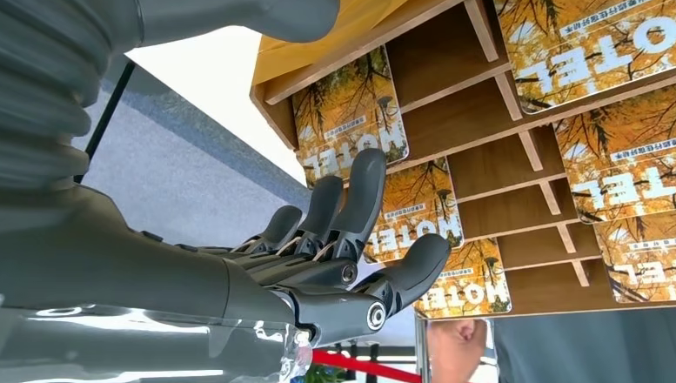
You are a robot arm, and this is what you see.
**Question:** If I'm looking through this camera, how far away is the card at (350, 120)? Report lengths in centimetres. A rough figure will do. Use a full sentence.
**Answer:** The card at (350, 120) lies at roughly 16 cm from the camera.

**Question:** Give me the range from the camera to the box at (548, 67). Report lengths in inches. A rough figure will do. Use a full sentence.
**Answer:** From the lens, the box at (548, 67) is about 5 in away.

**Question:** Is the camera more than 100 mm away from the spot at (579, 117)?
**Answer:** Yes.

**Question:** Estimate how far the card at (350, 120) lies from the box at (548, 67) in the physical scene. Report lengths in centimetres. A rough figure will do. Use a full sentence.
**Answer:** From the box at (548, 67) to the card at (350, 120) it is 8 cm.

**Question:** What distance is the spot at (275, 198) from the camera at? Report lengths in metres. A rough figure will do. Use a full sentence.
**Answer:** The camera sees the spot at (275, 198) at a depth of 1.75 m.

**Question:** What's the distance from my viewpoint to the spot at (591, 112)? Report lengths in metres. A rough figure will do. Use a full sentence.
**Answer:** The spot at (591, 112) appears at a camera distance of 0.14 m.

